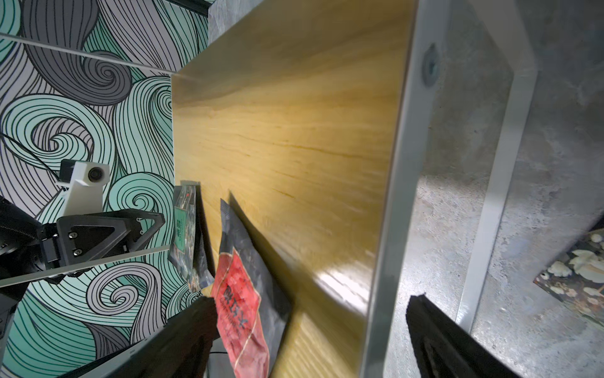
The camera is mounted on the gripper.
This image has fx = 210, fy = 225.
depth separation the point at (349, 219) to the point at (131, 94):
501 mm
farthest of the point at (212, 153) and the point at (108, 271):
the point at (108, 271)
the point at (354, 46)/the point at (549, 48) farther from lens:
the point at (549, 48)
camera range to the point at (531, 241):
148 mm
